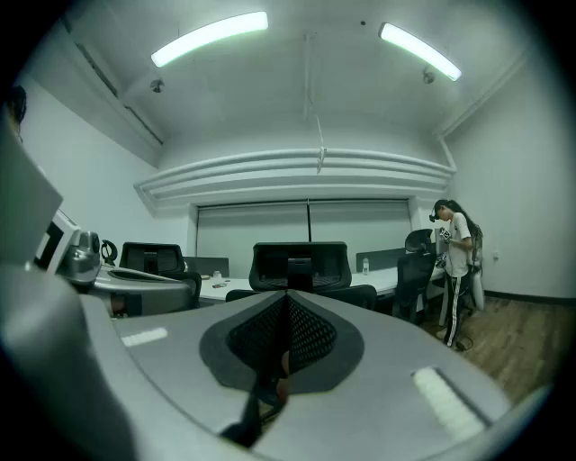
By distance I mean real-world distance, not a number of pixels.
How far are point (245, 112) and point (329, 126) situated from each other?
1.383 m

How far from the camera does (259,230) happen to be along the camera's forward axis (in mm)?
1888

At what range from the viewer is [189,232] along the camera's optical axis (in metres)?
1.766

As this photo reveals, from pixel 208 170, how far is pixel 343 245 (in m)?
1.718

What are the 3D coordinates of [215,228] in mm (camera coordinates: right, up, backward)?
(-1110, -13, -1928)

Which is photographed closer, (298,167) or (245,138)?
(298,167)

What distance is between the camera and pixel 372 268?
1.485 m

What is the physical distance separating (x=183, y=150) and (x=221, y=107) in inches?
40.08

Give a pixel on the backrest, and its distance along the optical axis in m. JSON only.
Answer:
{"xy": [300, 266], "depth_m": 0.332}

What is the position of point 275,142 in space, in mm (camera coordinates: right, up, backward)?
(-186, 1251, -1815)

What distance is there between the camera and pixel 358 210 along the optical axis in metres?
1.835

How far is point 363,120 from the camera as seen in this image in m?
1.754

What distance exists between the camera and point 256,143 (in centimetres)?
182.8

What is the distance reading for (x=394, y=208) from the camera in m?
1.804

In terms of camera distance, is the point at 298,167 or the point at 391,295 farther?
the point at 298,167

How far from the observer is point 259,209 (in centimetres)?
192.7

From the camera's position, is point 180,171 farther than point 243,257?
No

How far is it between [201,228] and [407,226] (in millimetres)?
3269
